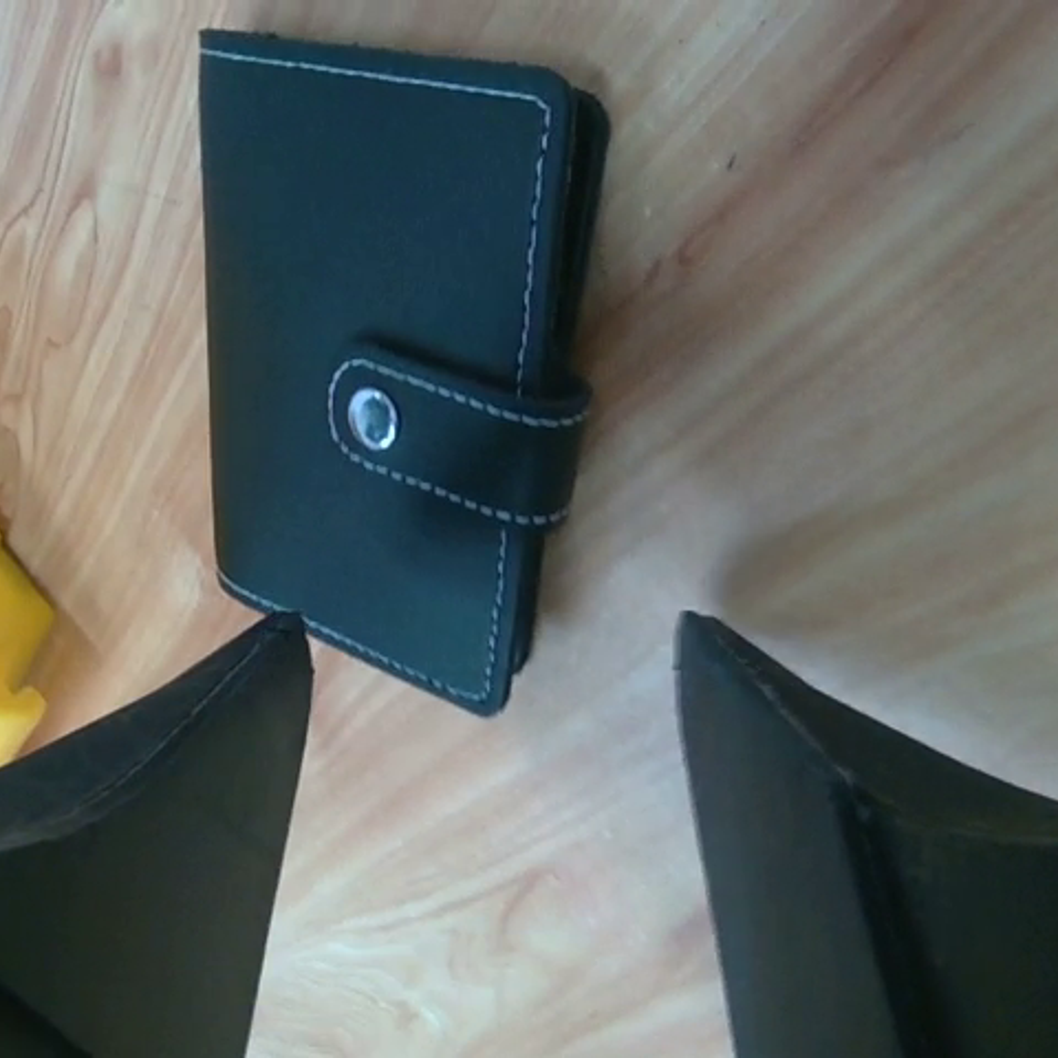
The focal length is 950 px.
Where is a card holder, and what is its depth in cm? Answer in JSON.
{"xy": [402, 166], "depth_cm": 13.6}
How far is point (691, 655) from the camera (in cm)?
13.6
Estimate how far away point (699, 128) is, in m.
0.129
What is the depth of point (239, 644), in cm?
12.8
